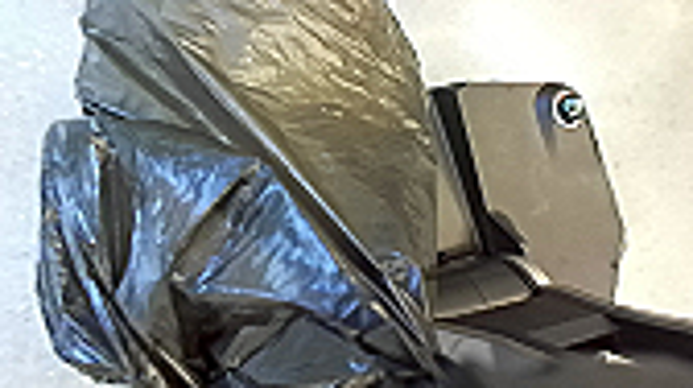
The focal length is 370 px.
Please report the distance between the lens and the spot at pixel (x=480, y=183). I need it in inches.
20.3 inches.

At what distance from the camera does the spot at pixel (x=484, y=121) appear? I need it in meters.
0.539 meters.

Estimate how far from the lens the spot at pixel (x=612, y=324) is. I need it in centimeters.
28.3 centimeters.

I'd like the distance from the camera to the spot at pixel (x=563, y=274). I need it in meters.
0.524 meters.

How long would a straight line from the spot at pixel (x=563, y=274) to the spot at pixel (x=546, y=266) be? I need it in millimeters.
28 millimeters.

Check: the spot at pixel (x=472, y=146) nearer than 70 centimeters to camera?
Yes.

